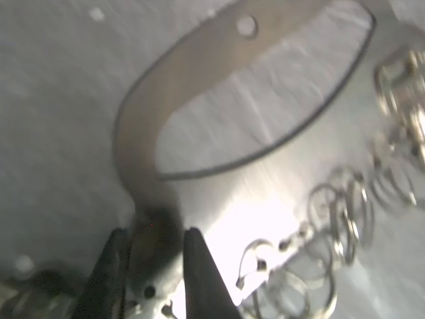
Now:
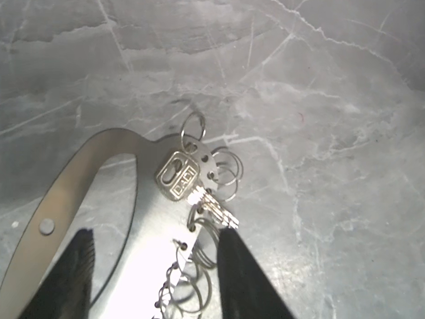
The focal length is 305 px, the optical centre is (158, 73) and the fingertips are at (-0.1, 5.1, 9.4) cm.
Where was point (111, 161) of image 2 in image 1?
[345, 9]
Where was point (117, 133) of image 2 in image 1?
out of view
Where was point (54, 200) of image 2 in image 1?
[268, 5]
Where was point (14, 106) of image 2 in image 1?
out of view
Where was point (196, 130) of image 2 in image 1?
out of view
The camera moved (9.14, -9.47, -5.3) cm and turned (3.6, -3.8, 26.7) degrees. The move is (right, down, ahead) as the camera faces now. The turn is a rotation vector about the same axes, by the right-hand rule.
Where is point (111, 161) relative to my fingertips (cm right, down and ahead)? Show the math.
Same point in image 1: (345, 9)
Lens distortion: small
Without the rotation = (345, 9) rotated by (-3.6, 3.8, -26.7) degrees = (323, -57)
Disparity in y = -57 - 161 = -218 px
Pixels from centre = -57 - 73 = -130 px
Depth = (focal length × move down - pixels from centre × move ahead) / disparity = (305 × (-9.47) - (-130) × (-5.3)) / (-218) = (-2888.35 - 689) / (-218) = -3577.35 / (-218) = 16.4 cm
Right of the camera ≈ -2.5 cm
Down from the camera ≈ 4.4 cm
Offset = (right, down, depth) - fingertips = (-2.5, 4.4, 16.4) - (-0.1, 5.1, 9.4) = (-2.4, -0.7, 7.0) cm
Would closing now pinch that exact spot? no
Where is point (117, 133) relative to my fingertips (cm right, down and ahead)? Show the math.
Same point in image 1: out of view, so can't triangulate
Depth by eye ≈ 17.3 cm
Right of the camera ≈ -2.3 cm
Down from the camera ≈ 3.2 cm
Offset = (right, down, depth) - fingertips = (-2.3, 3.2, 17.3) - (-0.1, 5.1, 9.4) = (-2.2, -1.9, 7.9) cm
Would closing now pinch that exact spot? no
